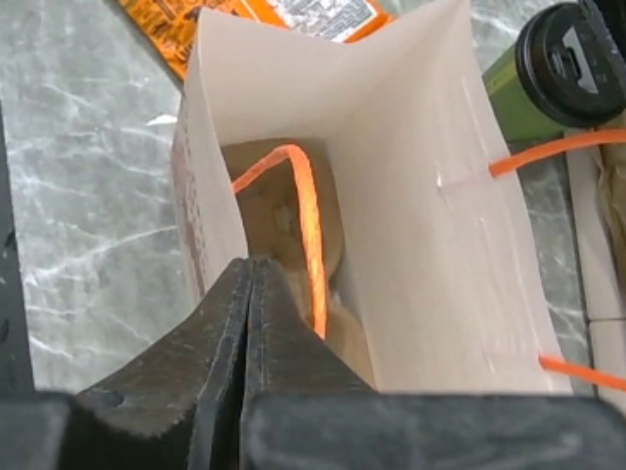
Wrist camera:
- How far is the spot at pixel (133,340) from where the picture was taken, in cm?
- 47.0 cm.
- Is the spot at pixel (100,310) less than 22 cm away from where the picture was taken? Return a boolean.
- False
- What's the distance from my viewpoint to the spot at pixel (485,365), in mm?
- 306 mm.
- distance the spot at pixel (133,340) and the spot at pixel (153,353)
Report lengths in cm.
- 39.5 cm.
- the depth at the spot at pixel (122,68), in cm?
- 49.6 cm.
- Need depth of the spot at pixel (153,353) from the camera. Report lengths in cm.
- 9.3 cm.
